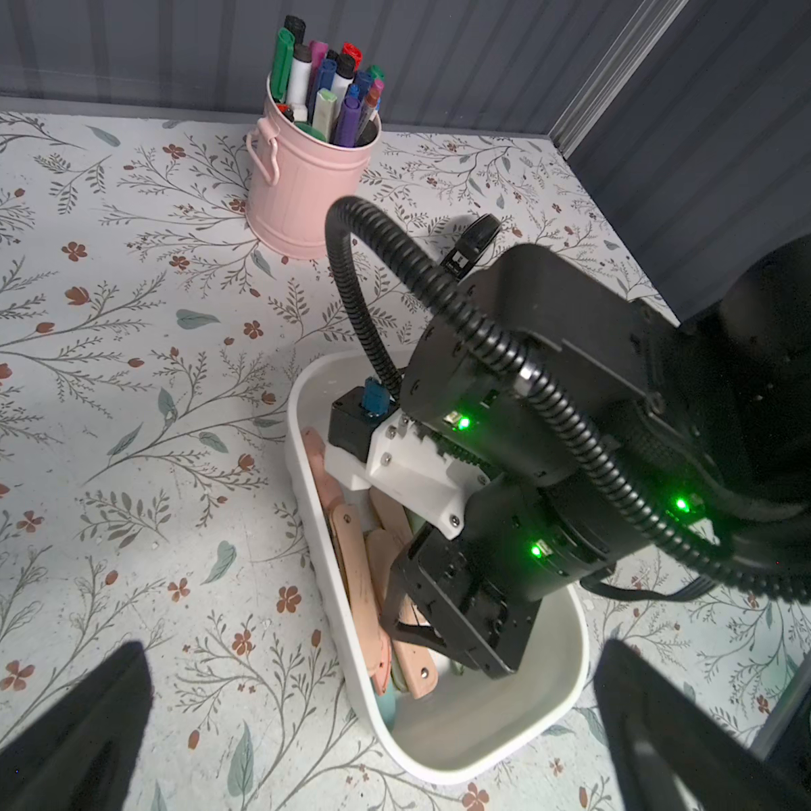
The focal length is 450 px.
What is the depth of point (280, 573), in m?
0.304
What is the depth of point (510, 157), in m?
0.676
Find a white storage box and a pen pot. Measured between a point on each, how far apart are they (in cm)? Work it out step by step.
White storage box: at (459, 728), depth ≈ 28.0 cm
Pen pot: at (305, 173), depth ≈ 35.7 cm
Offset across the image ≈ 37.3 cm
Depth offset = 35.7 - 28.0 = 7.7 cm
Straight-line distance = √(offset across the image² + depth offset²) = √(37.3² + 7.7²) = 38.1 cm
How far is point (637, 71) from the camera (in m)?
0.679
